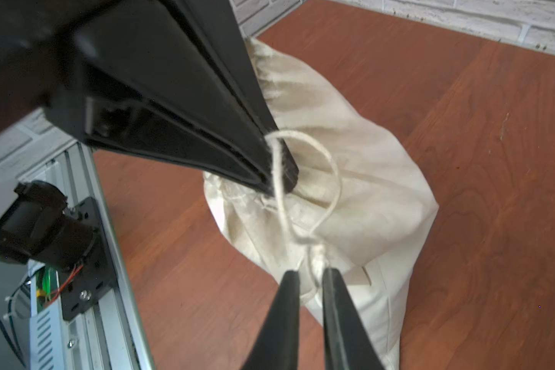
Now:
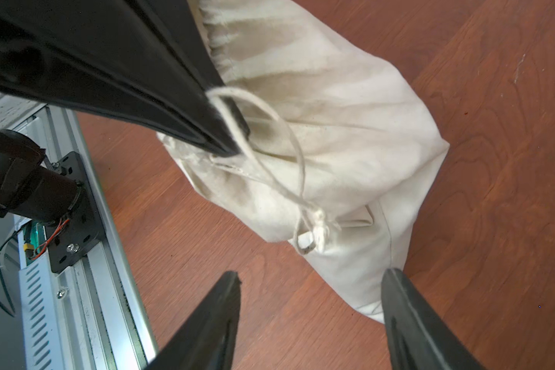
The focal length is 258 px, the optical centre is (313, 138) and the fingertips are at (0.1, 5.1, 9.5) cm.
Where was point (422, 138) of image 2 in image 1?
[422, 198]
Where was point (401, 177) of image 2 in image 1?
[408, 232]
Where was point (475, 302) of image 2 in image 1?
[474, 355]
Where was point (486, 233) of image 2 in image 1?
[481, 286]
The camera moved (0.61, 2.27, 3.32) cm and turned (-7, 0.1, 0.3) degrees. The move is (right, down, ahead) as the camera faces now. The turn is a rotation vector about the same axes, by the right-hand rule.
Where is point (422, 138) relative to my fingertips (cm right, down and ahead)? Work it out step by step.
Match in image 1: (422, 198)
Lens distortion: small, but non-square pixels can throw off triangulation
Depth ≈ 14.8 cm
Right of the camera = (x - centre x) · depth / focal length = (422 - 313) · 14.8 / 258 = 6.3 cm
Down from the camera = (y - centre y) · depth / focal length = (138 - 138) · 14.8 / 258 = 0.0 cm
From the fingertips = (right, down, depth) - fingertips = (6.3, 0.0, 14.8) - (0.1, 5.1, 9.5) = (6.2, -5.1, 5.3) cm
Between the fingers? no
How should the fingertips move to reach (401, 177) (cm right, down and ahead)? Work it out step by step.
Match in image 1: (408, 232)
Lens distortion: small, but non-square pixels can throw off triangulation
Depth ≈ 13.9 cm
Right of the camera = (x - centre x) · depth / focal length = (401 - 313) · 13.9 / 258 = 4.7 cm
Down from the camera = (y - centre y) · depth / focal length = (177 - 138) · 13.9 / 258 = 2.1 cm
From the fingertips = (right, down, depth) - fingertips = (4.7, 2.1, 13.9) - (0.1, 5.1, 9.5) = (4.6, -3.0, 4.4) cm
Between the fingers? no
